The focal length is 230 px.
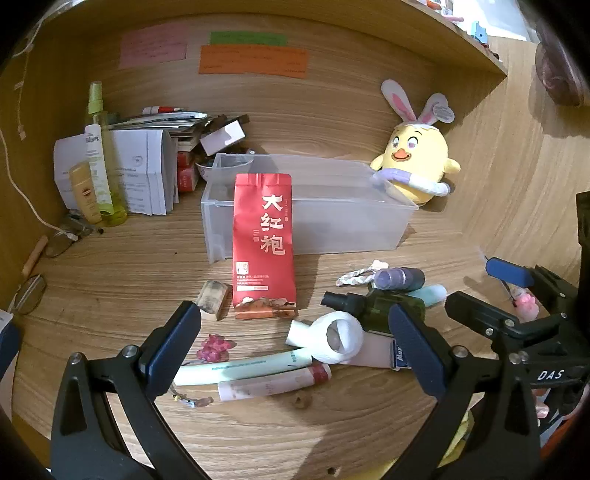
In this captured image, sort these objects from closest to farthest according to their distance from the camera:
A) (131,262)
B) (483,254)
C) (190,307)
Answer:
(190,307) → (131,262) → (483,254)

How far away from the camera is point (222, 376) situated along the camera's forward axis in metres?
0.134

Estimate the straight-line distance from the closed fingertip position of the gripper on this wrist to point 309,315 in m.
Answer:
0.086

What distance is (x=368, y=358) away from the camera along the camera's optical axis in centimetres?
16.5

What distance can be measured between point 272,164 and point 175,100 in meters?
0.243

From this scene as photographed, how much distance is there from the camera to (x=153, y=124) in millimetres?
253

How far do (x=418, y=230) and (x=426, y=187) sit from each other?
0.267 ft

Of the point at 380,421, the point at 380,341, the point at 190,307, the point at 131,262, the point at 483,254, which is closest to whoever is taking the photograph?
the point at 190,307

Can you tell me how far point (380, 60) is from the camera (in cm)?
35.4

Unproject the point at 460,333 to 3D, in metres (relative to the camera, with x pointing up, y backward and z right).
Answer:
(-0.108, -0.192, 0.190)

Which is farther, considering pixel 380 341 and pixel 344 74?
pixel 344 74

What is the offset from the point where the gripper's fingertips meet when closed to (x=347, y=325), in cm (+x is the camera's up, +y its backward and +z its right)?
(-2.9, -2.5, 3.9)

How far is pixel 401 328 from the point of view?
91 mm

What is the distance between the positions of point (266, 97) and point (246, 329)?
0.401 m

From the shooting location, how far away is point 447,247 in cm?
33.2

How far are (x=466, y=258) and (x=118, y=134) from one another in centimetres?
58.1

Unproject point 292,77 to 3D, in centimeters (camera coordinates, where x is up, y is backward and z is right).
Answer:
(31.2, -36.0, -0.5)

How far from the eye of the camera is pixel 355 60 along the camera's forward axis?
1.155 ft

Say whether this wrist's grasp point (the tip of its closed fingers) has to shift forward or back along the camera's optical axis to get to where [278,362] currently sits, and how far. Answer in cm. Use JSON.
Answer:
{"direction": "forward", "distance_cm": 1.9}

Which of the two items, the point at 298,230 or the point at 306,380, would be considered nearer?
the point at 306,380

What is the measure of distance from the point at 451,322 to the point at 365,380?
0.446 feet

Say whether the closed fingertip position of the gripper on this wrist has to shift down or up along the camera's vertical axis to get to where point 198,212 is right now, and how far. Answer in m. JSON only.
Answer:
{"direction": "up", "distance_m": 0.076}

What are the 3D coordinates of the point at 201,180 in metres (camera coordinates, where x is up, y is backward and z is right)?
(0.114, -0.403, -0.181)

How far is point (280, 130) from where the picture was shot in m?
0.424

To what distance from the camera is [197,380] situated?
129 millimetres

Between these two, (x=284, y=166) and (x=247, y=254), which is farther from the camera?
(x=284, y=166)

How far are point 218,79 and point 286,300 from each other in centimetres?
40.3
